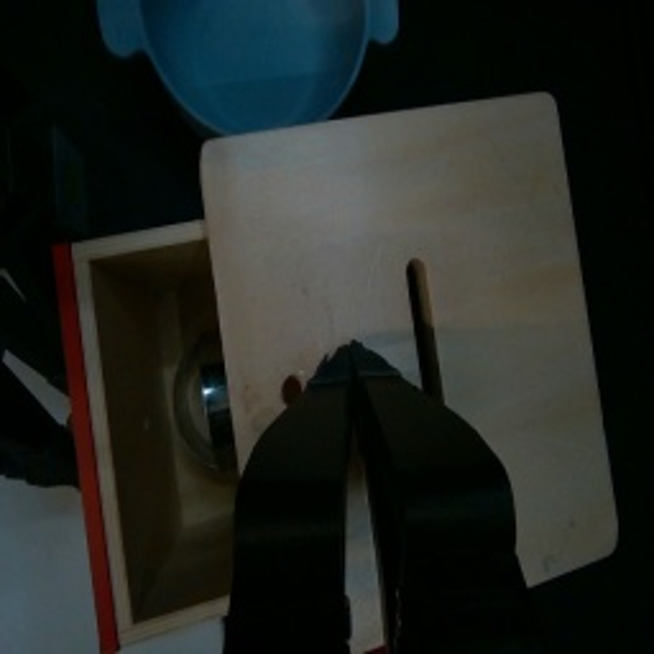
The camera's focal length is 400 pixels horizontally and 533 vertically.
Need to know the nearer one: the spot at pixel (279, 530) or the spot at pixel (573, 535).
spot at pixel (279, 530)
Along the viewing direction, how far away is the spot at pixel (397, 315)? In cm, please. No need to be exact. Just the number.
14
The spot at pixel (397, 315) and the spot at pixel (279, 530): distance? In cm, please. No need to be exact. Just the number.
8
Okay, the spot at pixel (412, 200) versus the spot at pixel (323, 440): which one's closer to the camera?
spot at pixel (323, 440)
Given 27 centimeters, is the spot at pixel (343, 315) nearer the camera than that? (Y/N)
Y.
